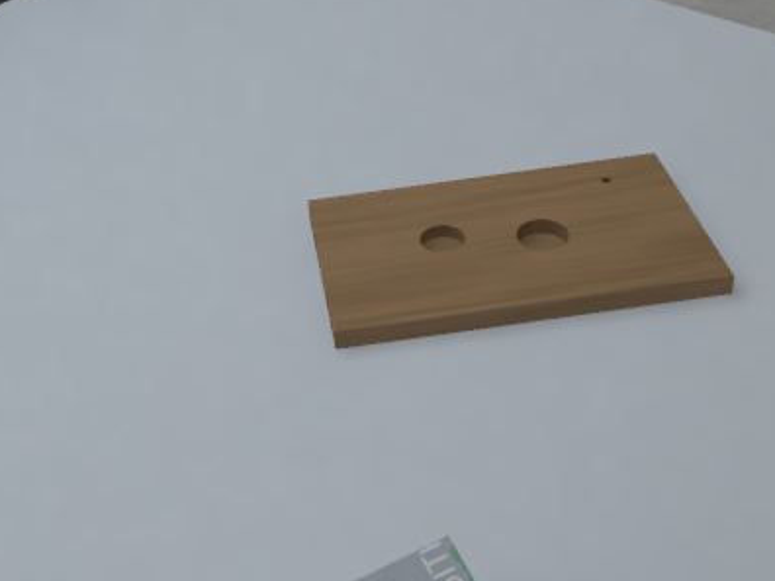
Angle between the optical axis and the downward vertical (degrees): 50
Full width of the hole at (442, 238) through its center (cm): 2
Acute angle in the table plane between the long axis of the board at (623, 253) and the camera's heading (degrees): 83
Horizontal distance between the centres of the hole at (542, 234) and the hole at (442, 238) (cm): 4
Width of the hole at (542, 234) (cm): 2
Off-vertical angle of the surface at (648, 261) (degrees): 90
